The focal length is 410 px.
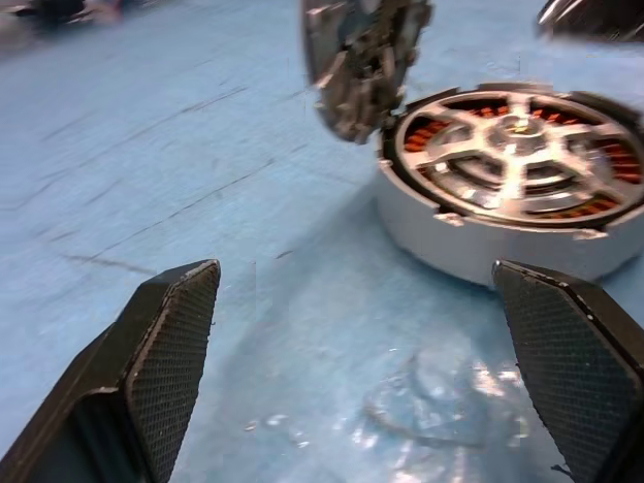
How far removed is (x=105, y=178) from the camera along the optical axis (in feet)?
0.691

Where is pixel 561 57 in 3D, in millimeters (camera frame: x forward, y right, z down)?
(254, 152, -117)

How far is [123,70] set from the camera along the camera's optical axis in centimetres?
31.8

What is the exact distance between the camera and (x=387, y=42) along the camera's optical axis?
143mm

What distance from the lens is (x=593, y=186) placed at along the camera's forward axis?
4.95 inches

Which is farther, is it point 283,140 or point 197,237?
point 283,140

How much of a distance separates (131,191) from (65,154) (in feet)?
0.229

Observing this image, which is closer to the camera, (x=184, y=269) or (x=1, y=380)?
(x=184, y=269)

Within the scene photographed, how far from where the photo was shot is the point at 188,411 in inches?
3.27

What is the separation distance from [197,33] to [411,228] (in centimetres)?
33.0

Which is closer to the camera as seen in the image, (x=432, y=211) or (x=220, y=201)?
(x=432, y=211)

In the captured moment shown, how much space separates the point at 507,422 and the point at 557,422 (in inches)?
1.21

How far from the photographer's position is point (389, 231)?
0.150m

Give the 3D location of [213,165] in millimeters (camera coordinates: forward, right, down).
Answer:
(207, -55, -39)

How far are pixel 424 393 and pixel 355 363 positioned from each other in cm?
2.1

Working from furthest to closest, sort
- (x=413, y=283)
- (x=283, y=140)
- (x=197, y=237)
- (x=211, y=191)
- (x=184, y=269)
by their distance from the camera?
(x=283, y=140) > (x=211, y=191) > (x=197, y=237) > (x=413, y=283) > (x=184, y=269)

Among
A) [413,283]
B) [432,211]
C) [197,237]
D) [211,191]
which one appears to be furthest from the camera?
[211,191]

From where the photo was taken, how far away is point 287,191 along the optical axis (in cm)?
18.6

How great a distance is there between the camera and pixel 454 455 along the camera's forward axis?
3.97 inches

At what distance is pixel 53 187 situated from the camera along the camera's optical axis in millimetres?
210

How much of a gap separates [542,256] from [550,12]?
0.256 feet

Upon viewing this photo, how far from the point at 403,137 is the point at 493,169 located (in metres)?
0.034

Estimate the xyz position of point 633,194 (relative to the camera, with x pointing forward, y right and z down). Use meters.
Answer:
(0.118, 0.092, -0.014)
